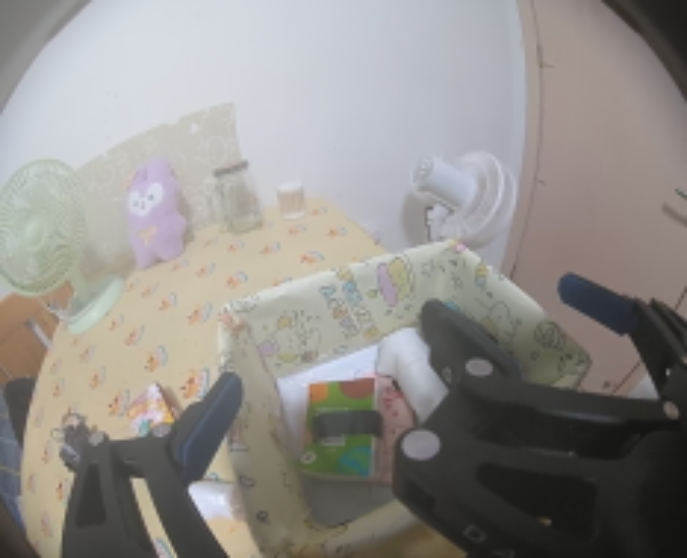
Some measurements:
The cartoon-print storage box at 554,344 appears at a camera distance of 5.1 inches.
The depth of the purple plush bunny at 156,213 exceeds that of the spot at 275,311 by 8.7 inches.
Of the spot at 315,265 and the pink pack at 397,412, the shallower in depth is the pink pack at 397,412.
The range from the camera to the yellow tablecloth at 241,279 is 14.4 inches.
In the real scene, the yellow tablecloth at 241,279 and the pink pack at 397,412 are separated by 11.4 inches, point to point.
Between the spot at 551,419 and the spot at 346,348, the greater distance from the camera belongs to the spot at 346,348.
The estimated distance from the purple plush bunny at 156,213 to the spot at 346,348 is 18.2 inches.
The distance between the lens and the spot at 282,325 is 7.3 inches.
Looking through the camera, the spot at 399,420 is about 6.9 inches away.
